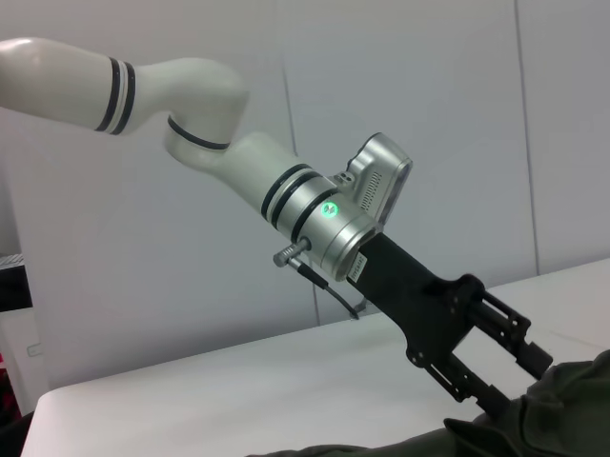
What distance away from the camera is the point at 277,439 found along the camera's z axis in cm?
52.3

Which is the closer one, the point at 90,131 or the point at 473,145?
the point at 90,131

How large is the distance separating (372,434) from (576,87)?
2.557ft

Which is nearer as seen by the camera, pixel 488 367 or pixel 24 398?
pixel 488 367

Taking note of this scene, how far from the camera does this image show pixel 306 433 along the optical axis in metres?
0.525

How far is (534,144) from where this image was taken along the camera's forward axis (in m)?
1.006

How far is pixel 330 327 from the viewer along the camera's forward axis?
2.763 ft

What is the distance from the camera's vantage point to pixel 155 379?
73.0 cm

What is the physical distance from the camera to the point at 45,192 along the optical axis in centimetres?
77.7

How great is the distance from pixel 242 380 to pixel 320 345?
5.06 inches

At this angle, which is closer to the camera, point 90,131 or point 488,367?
point 488,367

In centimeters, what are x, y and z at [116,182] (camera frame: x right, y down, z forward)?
(-26.9, -6.7, 80.5)

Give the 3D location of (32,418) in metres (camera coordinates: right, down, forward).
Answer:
(-0.316, 0.214, 0.663)

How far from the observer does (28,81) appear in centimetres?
44.1

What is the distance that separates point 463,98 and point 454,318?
591mm

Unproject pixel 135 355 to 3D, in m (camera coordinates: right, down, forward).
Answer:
(-0.249, 0.178, 0.829)

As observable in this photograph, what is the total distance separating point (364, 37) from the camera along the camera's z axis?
0.907m

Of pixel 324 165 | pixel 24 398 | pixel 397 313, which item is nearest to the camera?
pixel 397 313

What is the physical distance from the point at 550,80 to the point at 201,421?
0.803 meters

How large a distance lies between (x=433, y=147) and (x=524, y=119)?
0.175 meters

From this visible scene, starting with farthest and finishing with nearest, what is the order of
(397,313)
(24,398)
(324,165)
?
(24,398) > (324,165) > (397,313)

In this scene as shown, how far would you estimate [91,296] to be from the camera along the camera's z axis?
807 millimetres

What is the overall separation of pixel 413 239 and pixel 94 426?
56.7 cm
